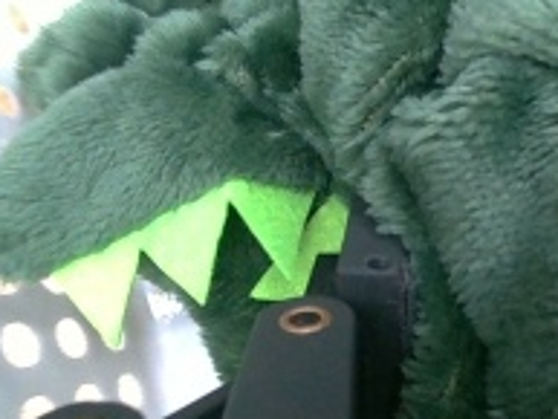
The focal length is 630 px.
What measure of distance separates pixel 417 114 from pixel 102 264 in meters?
0.05

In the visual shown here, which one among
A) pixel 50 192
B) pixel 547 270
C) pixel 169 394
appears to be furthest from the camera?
pixel 169 394

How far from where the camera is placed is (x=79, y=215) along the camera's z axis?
0.310ft

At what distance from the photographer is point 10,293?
0.13 metres

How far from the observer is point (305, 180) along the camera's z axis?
0.10m

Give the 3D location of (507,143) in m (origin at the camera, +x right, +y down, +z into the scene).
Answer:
(0.027, -0.008, 0.070)

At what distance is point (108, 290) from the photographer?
97mm

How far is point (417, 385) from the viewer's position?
2.99 inches

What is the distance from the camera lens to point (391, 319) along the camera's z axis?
0.252 ft

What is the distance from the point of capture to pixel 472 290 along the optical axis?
72 mm

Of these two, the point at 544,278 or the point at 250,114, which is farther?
the point at 250,114

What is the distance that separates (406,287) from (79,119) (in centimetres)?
5.3

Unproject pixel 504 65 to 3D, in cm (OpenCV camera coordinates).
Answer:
(2.6, -1.7, 7.0)

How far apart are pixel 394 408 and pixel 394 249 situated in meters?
0.02

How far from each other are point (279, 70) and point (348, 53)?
0.059 ft

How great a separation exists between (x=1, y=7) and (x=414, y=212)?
13.7 centimetres

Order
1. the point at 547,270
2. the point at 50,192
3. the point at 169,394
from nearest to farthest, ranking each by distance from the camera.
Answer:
the point at 547,270 < the point at 50,192 < the point at 169,394

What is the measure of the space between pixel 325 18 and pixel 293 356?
0.148 ft

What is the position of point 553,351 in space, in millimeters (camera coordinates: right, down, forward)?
(30, 16, 66)

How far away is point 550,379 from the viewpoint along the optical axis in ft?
0.22

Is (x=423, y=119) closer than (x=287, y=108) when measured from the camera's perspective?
Yes

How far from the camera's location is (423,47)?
8.0cm

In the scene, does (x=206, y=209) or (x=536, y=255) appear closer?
(x=536, y=255)
